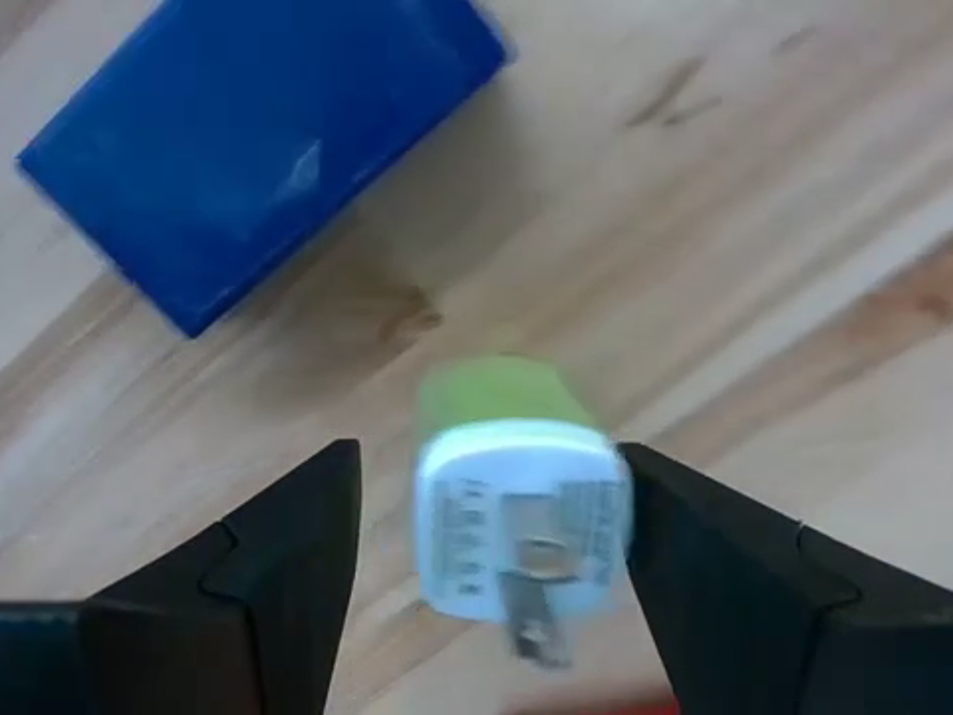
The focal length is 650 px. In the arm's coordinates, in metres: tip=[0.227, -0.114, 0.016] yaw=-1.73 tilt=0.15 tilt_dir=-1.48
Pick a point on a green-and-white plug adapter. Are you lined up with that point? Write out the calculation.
Green-and-white plug adapter: at (515, 501)
Going straight down, the gripper lands at: (482, 474)
Offset right in the picture ≈ -0.001 m
Offset up in the picture ≈ 0.007 m (as if seen from straight overhead; perspective puts the point's pixel below the landing spot)
Picture right, in the arm's axes = (cos(yaw), sin(yaw)) = (cos(-1.73), sin(-1.73)) = (-0.159, -0.987)
Picture up, in the arm's axes = (-sin(yaw), cos(yaw)) = (0.987, -0.159)
Move = offset right · picture right + offset up · picture up = -0.001 · (-0.159, -0.987) + 0.007 · (0.987, -0.159) = (0.007, 0.000) m
New position = tip + move = (0.227, -0.114) + (0.007, 0.000) = (0.234, -0.114) m
Length of the move = √(0.007² + 0.000²) = 0.007 m
Lined up (within 0.02 m)? 0.007 < 0.02, so yes
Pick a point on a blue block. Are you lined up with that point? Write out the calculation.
Blue block: at (261, 149)
Going straight down, the gripper lands at: (482, 474)
Offset right in the picture ≈ -0.033 m
Offset up in the picture ≈ 0.052 m
Picture right, in the arm's axes = (cos(yaw), sin(yaw)) = (cos(-1.73), sin(-1.73)) = (-0.159, -0.987)
Picture up, in the arm's axes = (-sin(yaw), cos(yaw)) = (0.987, -0.159)
Move = offset right · picture right + offset up · picture up = -0.033 · (-0.159, -0.987) + 0.052 · (0.987, -0.159) = (0.057, 0.024) m
New position = tip + move = (0.227, -0.114) + (0.057, 0.024) = (0.284, -0.090) m
Length of the move = √(0.057² + 0.024²) = 0.062 m
Lined up (within 0.02 m)? 0.062 ≥ 0.02, so no
